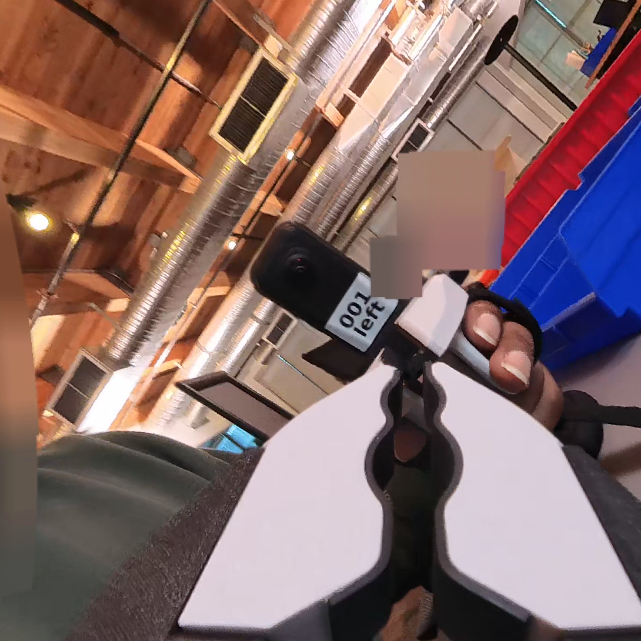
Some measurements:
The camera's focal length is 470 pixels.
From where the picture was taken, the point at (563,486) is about 7 centimeters away.
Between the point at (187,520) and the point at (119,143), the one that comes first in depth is the point at (187,520).
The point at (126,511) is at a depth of 29 centimeters.
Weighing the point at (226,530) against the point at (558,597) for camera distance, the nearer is the point at (558,597).
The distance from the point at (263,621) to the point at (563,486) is 5 centimeters.
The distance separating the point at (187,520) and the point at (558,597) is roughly 6 centimeters.
